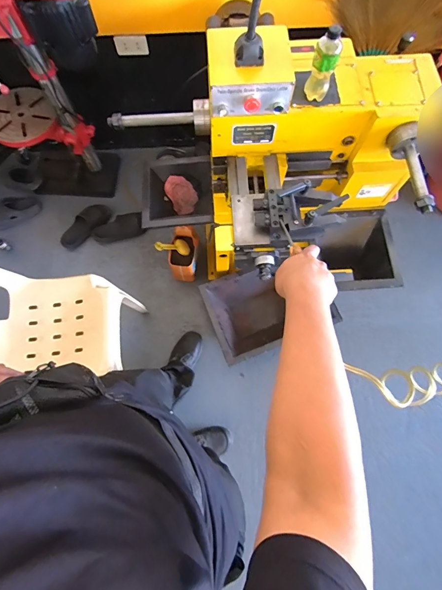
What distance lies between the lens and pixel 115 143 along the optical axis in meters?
1.56

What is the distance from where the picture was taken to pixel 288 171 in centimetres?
100.4

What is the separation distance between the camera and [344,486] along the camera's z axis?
272mm

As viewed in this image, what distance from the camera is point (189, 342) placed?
1377 mm

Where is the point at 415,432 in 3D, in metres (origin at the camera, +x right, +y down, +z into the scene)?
(0.791, 0.559, 1.373)

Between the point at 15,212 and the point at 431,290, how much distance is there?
1947 millimetres

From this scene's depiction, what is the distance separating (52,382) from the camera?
46.3 centimetres

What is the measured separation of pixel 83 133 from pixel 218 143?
68.3 centimetres

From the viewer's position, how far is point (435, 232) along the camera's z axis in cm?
157.6

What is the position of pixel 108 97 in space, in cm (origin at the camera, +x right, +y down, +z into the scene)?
(-46.6, -81.8, 133.4)

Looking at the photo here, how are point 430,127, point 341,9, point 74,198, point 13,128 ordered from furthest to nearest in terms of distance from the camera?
point 74,198, point 430,127, point 13,128, point 341,9

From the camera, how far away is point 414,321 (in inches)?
57.05

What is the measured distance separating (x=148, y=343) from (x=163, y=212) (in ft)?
1.76

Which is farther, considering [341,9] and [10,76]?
[10,76]

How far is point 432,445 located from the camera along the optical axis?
1.32 meters

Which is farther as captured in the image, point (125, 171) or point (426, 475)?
point (125, 171)

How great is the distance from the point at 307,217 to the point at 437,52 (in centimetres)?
88.3

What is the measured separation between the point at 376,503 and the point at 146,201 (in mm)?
1495

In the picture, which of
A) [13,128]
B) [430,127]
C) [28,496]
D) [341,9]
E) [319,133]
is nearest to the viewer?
[28,496]

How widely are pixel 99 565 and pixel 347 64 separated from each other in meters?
1.11

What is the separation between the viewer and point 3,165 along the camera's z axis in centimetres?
152.9

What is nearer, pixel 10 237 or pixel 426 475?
pixel 426 475

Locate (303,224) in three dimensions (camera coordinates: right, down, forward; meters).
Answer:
(0.202, -0.172, 0.805)
